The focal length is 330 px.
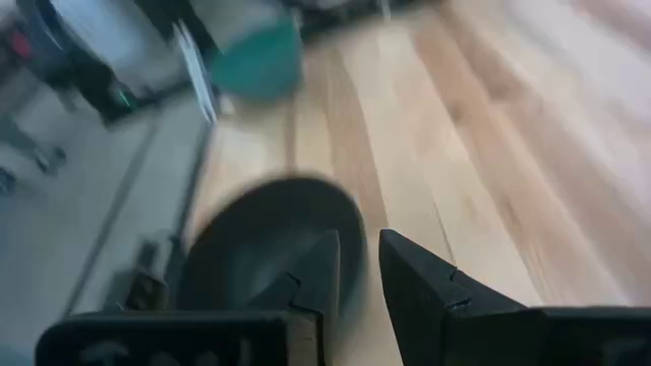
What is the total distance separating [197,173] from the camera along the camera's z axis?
17.98 inches

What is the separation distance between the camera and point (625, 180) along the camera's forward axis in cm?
24.2

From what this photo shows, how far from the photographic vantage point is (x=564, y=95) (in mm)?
310

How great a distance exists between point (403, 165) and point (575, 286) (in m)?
0.168

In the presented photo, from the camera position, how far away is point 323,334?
0.068m

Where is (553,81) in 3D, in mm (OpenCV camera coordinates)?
(225, -102, 324)

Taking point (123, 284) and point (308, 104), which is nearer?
point (123, 284)

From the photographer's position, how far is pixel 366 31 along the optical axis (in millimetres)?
530

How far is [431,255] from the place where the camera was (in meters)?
0.084

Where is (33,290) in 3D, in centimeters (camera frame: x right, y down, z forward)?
(-167.7, 60.4, 186.8)

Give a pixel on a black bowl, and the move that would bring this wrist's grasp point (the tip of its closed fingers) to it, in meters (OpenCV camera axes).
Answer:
(270,255), offset (-0.060, 0.044, 0.181)

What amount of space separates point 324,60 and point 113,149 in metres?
2.678

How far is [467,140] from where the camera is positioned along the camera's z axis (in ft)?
1.046

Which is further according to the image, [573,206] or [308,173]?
[308,173]

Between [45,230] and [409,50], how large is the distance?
2.752 meters

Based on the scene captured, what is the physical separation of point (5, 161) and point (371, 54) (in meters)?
3.791

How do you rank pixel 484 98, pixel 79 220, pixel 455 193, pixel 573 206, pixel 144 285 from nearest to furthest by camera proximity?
pixel 573 206
pixel 455 193
pixel 144 285
pixel 484 98
pixel 79 220

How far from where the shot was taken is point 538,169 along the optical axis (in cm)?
27.3
